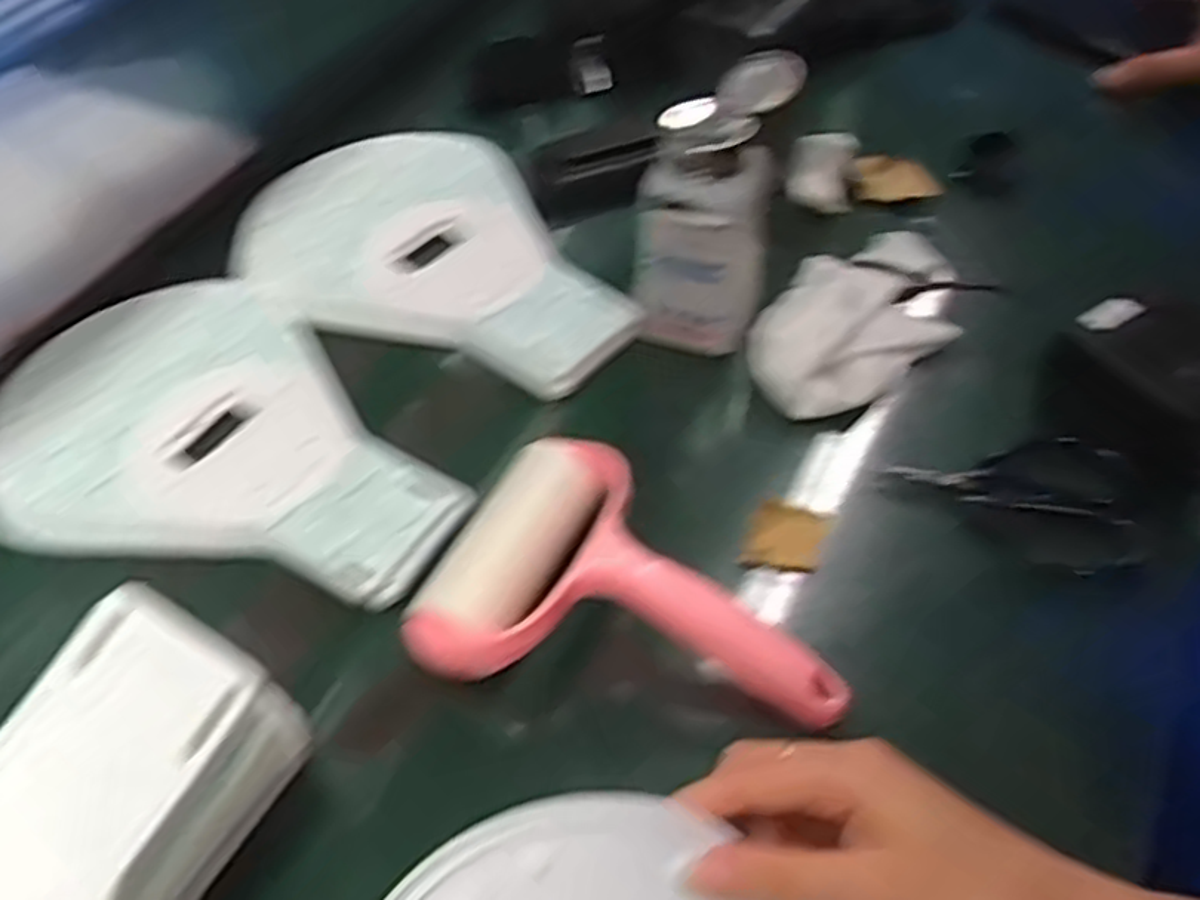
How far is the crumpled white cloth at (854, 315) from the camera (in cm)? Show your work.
Edge pixels: (759, 390), (940, 253)
True size: about 12.3 cm
Size in the image = sqrt((940 - 759)^2 + (390 - 253)^2) = 227 px
Focal length: about 1000 px
Distance = focal length * true size / size in the image = 1000 * 12.3 / 227 = 54.2 cm
